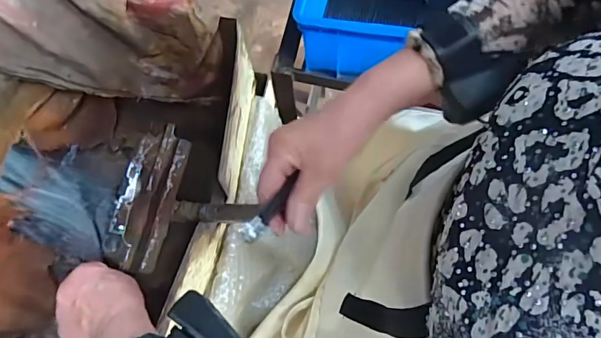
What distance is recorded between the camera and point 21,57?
17.80 inches

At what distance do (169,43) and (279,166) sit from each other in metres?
0.329

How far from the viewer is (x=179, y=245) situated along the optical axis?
20.42 inches

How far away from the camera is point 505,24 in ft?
1.070

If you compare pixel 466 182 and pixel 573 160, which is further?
pixel 466 182

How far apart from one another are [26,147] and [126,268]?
7.21 inches

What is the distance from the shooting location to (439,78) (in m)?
0.340

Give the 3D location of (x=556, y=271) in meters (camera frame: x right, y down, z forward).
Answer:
(0.113, 0.045, 0.187)

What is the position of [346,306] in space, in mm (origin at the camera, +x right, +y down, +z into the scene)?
(43, 128, 394)

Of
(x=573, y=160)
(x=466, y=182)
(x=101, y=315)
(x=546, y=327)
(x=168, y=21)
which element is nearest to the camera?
(x=546, y=327)

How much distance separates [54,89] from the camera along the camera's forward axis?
0.504 metres

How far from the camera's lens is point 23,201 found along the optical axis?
469 millimetres

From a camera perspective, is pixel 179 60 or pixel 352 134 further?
pixel 179 60

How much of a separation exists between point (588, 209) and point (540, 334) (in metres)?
0.059

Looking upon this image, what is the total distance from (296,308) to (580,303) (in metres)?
0.446

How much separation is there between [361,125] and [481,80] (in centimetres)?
9.9

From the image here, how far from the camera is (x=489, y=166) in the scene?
232 millimetres

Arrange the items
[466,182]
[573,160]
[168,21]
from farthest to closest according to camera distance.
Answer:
[168,21] > [466,182] > [573,160]

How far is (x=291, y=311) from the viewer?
583 millimetres

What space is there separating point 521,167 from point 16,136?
0.500m

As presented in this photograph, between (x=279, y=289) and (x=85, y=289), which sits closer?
(x=85, y=289)

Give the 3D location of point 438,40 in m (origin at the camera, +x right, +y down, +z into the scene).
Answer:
(0.110, -0.103, 0.338)

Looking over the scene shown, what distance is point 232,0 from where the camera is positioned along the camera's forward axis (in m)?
1.621
